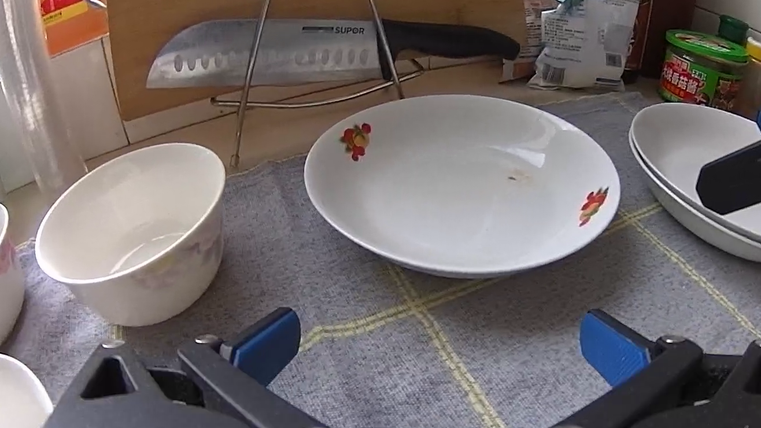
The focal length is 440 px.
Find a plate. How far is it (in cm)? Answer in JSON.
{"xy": [444, 185], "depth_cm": 27.3}
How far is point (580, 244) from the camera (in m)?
0.189
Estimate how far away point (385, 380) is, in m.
0.168
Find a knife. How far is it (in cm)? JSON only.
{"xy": [206, 54], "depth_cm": 25.6}
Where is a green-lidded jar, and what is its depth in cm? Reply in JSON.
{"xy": [701, 70], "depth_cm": 38.5}
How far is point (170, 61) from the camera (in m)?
0.244
